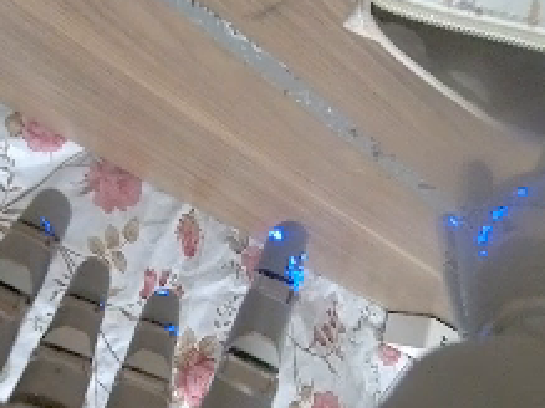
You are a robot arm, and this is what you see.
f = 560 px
sensor-to-spot at pixel (103, 354) distance: 504 mm
farther object (the spot at pixel (324, 245) | the spot at pixel (444, 185)): the spot at pixel (324, 245)
the spot at pixel (409, 255)/the spot at pixel (399, 319) farther from lens: the spot at pixel (399, 319)
measured depth of the spot at pixel (469, 118): 341 mm
the spot at pixel (379, 110) distance from lens: 353 mm
3D dist the spot at pixel (469, 118) to the spot at pixel (399, 319): 513 mm
